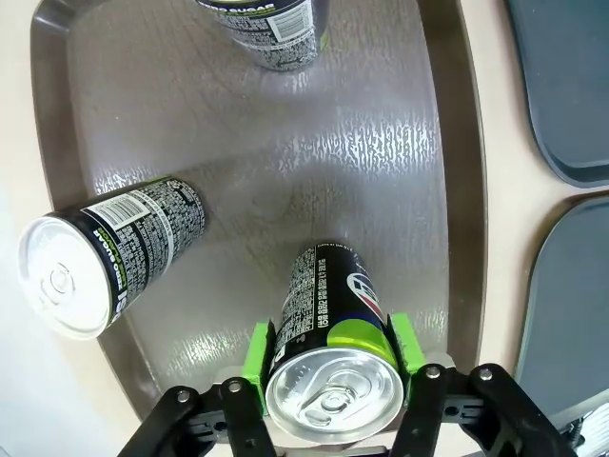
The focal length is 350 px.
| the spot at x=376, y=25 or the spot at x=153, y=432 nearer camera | spot at x=153, y=432 |
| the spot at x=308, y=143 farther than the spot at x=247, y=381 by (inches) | 3.9 |
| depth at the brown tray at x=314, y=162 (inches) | 8.3 |
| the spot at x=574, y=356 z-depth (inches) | 9.9 |
